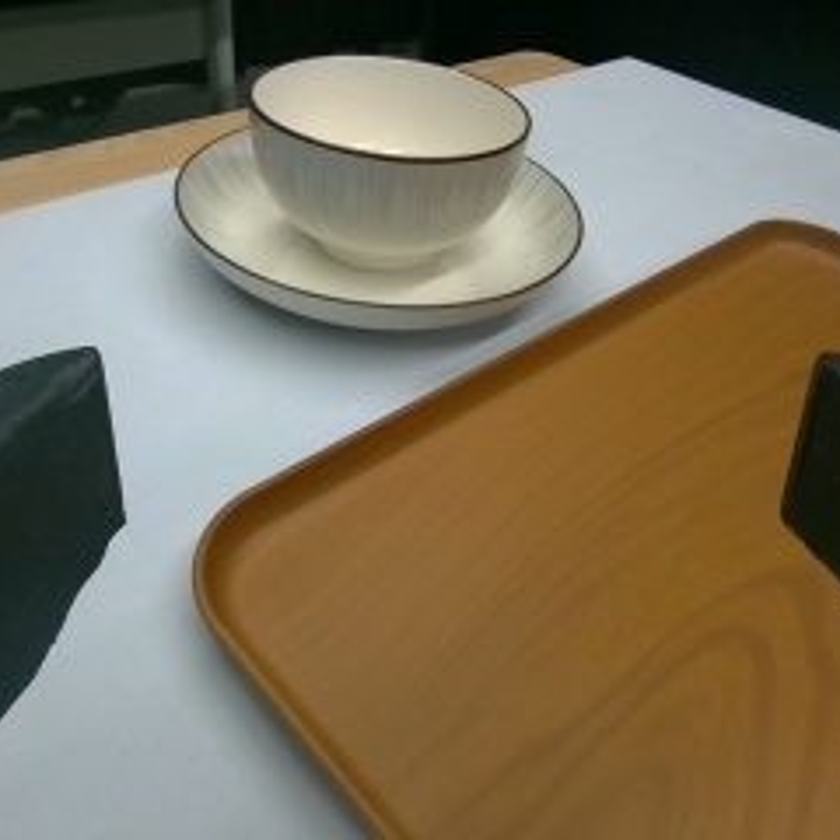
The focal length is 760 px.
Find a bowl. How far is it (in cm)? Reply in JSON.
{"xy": [386, 134], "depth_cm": 36.4}
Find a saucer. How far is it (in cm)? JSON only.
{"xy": [495, 271], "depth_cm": 34.7}
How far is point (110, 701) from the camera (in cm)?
18.6
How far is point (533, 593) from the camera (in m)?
0.220
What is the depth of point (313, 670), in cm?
19.5
